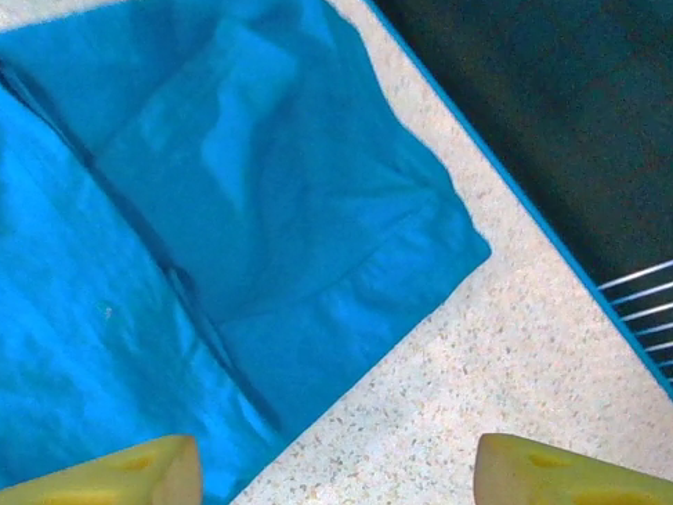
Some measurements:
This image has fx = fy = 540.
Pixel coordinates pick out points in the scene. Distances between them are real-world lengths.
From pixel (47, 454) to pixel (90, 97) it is 7 inches.
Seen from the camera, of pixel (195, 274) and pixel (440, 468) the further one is pixel (440, 468).
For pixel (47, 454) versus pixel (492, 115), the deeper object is pixel (492, 115).
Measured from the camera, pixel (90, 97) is 10 inches away.
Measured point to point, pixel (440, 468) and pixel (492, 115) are 11 inches apart.
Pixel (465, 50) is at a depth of 17 inches.
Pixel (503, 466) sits 3 inches from the camera.
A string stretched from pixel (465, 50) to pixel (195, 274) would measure 12 inches.
